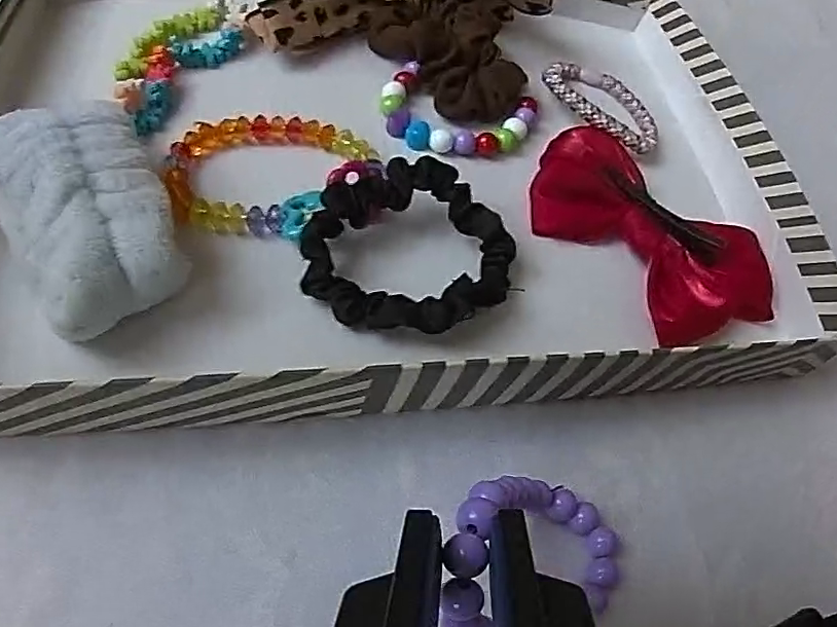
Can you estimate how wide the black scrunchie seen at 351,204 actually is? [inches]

2.7 in.

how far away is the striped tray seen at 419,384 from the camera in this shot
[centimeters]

16.2 cm.

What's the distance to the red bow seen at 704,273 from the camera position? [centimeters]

22.3 cm.

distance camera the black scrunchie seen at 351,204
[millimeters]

191 mm.

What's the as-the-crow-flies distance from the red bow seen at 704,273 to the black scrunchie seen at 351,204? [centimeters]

13.0 cm.

